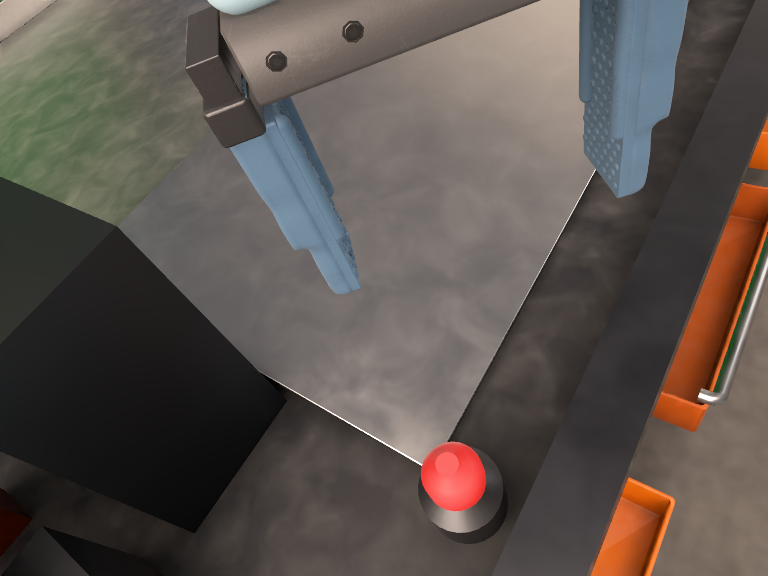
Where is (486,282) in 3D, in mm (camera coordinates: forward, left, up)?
(539, -101, 5)

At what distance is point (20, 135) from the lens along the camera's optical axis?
91.1 centimetres

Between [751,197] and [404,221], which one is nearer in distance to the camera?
[404,221]

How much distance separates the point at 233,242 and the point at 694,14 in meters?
0.660

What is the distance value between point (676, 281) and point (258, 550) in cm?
40.8

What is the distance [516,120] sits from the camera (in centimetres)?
65.3

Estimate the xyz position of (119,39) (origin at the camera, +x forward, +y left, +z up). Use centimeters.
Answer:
(103.8, 50.4, 47.4)

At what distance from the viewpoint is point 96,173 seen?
77.2cm

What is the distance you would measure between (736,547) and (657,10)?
4.201 ft

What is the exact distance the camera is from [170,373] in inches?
16.00

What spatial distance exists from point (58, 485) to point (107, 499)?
0.067m

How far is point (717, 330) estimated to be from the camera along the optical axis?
121.5 cm

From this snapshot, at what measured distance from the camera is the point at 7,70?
1.103 m

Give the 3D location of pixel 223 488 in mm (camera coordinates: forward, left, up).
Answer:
(497, 147, -183)

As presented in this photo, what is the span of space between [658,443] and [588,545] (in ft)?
3.398

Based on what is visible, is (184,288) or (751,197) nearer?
(184,288)

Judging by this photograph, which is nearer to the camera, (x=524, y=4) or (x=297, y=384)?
(x=524, y=4)

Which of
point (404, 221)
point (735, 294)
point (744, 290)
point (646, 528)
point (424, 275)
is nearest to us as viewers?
point (424, 275)

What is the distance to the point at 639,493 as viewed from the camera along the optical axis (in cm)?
100.8

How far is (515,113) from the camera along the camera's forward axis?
2.163ft

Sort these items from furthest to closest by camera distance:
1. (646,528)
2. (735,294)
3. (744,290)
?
1. (735,294)
2. (744,290)
3. (646,528)

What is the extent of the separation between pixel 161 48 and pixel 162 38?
3.8cm

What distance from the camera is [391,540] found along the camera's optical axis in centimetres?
43.5
